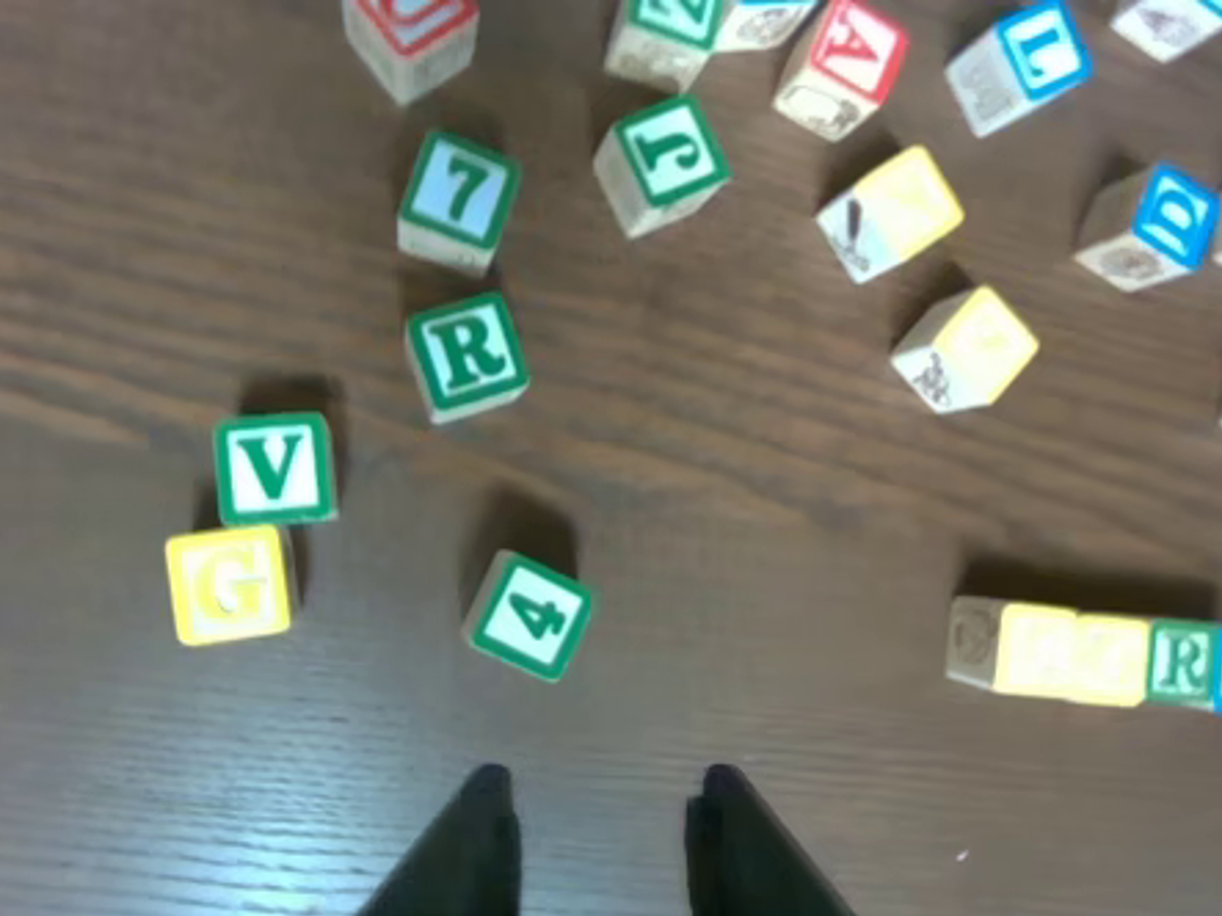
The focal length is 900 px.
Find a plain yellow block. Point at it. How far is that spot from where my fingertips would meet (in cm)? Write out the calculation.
Where the fingertips would meet: at (587, 815), depth ~ 9.5 cm
Plain yellow block: at (224, 564), depth ~ 24.9 cm
Ahead = object depth - fingertip depth = 24.9 - 9.5 = 15.4 cm
Right of the fingertips ~ -10.3 cm
Down from the fingertips ~ -1.5 cm
Distance = sqrt(ahead**2 + right**2 + down**2) = sqrt(15.4**2 + (-10.3)**2 + (-1.5)**2) = 18.6 cm
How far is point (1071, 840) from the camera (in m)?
0.34
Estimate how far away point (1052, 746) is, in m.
0.34
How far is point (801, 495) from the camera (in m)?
0.32
